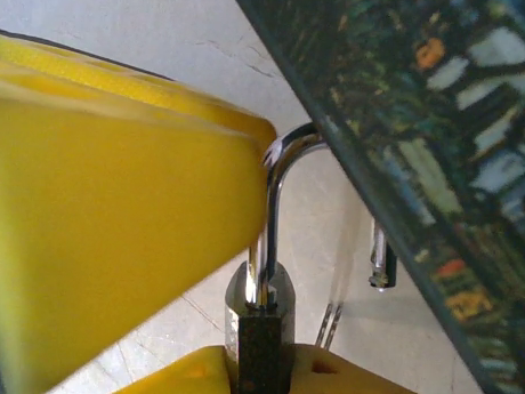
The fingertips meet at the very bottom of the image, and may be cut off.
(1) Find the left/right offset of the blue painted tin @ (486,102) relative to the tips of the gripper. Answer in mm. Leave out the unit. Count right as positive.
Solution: 19
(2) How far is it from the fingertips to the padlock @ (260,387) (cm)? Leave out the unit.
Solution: 1.7
